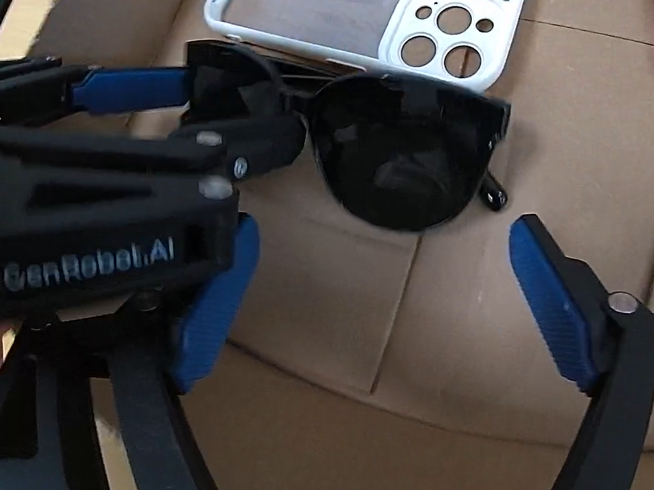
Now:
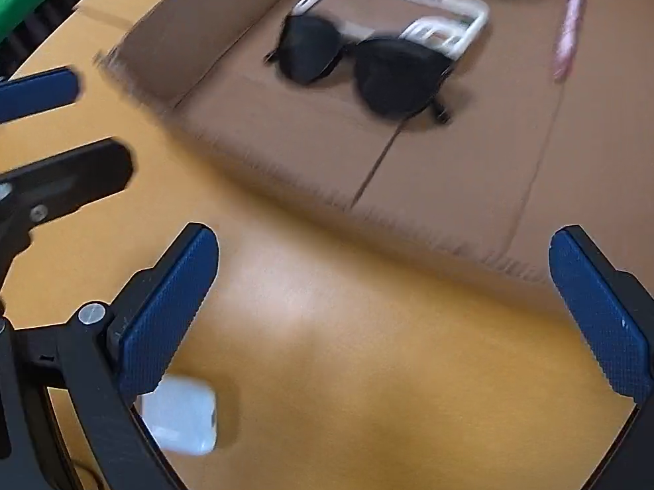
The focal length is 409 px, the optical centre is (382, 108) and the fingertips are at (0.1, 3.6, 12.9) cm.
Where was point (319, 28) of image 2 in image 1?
[242, 73]
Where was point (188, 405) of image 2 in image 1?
out of view
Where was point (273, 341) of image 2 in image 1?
out of view
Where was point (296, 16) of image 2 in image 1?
[202, 43]
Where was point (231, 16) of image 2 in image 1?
[118, 44]
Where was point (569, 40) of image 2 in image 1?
out of view
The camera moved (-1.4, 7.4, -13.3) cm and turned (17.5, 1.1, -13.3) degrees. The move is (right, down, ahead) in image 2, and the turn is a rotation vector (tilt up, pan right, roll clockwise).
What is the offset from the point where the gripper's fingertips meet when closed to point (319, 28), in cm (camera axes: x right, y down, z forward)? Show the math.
Same point in image 1: (242, 73)
Lens distortion: small
Without the rotation = (242, 73) rotated by (-17.5, -1.1, 13.3) degrees = (229, 165)
Parallax in y = 165 - 28 = 137 px
Pixels from centre = 165 - 108 = 57 px
Depth = (focal length * move down - pixels from centre * move ahead) / parallax = (409 * 7.4 - 57 * (-13.3)) / 137 = (3026.6 - (-758.1)) / 137 = 3784.7 / 137 = 27.6 cm
Right of the camera: about -4.4 cm
Down from the camera: about -5.6 cm
Offset = (right, down, depth) - fingertips = (-4.4, -5.6, 27.6) - (0.1, 3.6, 12.9) = (-4.5, -9.2, 14.7) cm
Would closing now pinch that exact spot? no
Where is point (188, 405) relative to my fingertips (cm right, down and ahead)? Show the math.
Same point in image 1: out of view, so can't triangulate
Depth: about 15.1 cm
Right of the camera: about -10.0 cm
Down from the camera: about 15.3 cm
Offset = (right, down, depth) - fingertips = (-10.0, 15.3, 15.1) - (0.1, 3.6, 12.9) = (-10.1, 11.7, 2.2) cm
Would closing now pinch that exact spot? no
